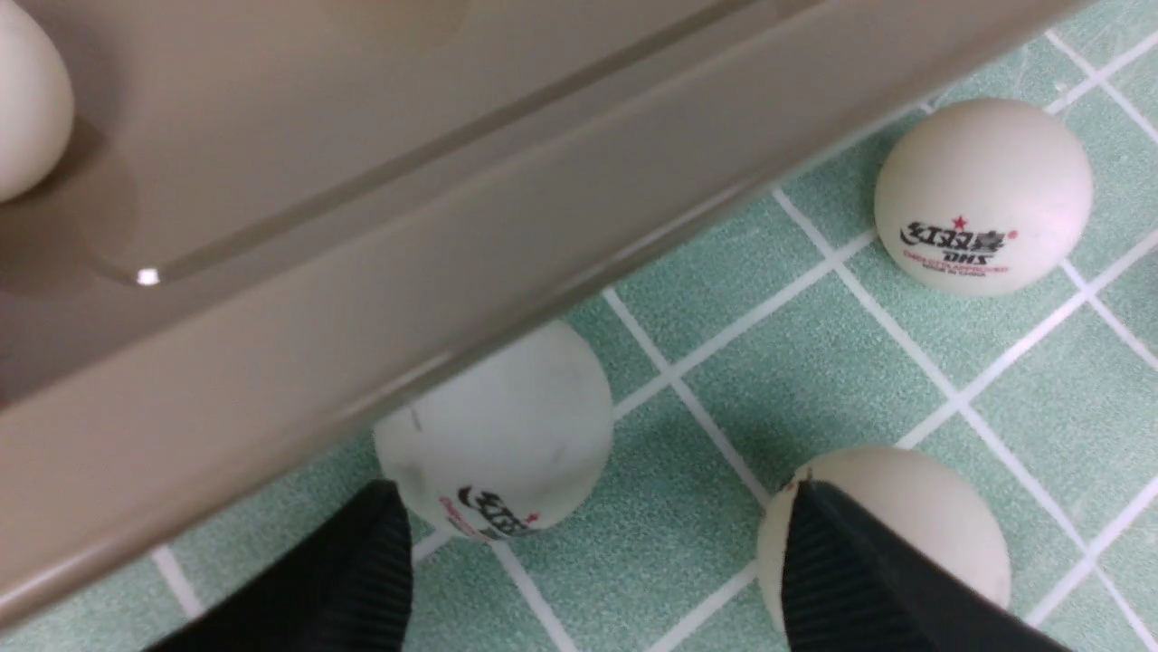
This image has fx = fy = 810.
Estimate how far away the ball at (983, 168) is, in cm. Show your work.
Actual size ≈ 3.8 cm
Edge pixels: (983, 99), (983, 295)
Size in pixels = 295 - 99 = 196 px
Depth = focal length × actual size / size in pixels = 810 × 3.8 / 196 = 15.7 cm
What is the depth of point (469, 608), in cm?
14.2
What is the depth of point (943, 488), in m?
0.130
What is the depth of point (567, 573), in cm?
14.7
